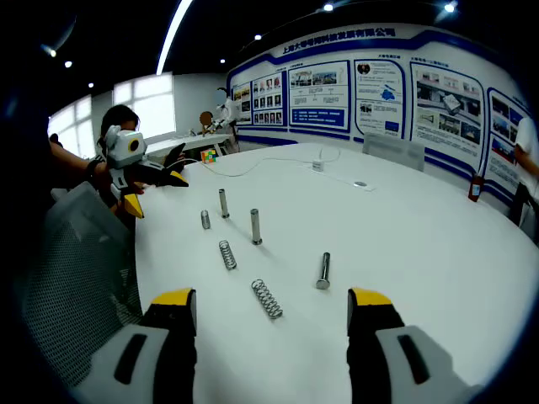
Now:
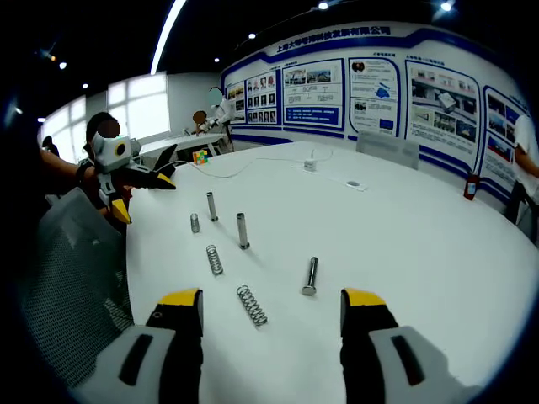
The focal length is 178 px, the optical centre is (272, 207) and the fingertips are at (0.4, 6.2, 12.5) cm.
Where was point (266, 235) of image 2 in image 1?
[278, 231]
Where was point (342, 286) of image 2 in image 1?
[349, 286]
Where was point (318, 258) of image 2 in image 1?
[330, 254]
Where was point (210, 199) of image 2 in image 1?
[222, 195]
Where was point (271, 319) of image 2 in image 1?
[286, 312]
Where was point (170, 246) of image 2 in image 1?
[181, 241]
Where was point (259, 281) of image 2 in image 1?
[273, 276]
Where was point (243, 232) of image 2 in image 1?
[256, 228]
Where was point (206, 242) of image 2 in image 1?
[219, 238]
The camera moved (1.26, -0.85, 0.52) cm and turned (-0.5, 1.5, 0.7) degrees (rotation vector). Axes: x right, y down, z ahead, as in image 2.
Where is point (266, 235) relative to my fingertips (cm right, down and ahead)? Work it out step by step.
Match in image 1: (278, 231)
Lens distortion: small
Without the rotation = (278, 231) rotated by (0.5, -1.5, -0.7) degrees = (274, 229)
Parallax in x = 274 - 266 = 8 px, too small to triangulate
Depth by eye: about 30.0 cm
Right of the camera = (x - centre x) * depth / focal length = (266 - 272) * 30.0 / 178 = -1.0 cm
Down from the camera = (y - centre y) * depth / focal length = (235 - 207) * 30.0 / 178 = 4.7 cm
From the fingertips = (right, down, depth) - fingertips = (-1.0, 4.7, 30.0) - (0.4, 6.2, 12.5) = (-1.4, -1.5, 17.5) cm
Would closing now pinch that exact spot? no
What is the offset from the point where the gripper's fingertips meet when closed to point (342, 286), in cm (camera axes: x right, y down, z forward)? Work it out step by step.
Match in image 1: (349, 286)
Lens distortion: too large to triangulate
Depth by eye: about 20.0 cm
Right of the camera: about 9.0 cm
Down from the camera: about 10.2 cm
From the fingertips = (right, down, depth) - fingertips = (9.0, 10.2, 20.0) - (0.4, 6.2, 12.5) = (8.6, 4.0, 7.5) cm
Would closing now pinch that exact spot? no
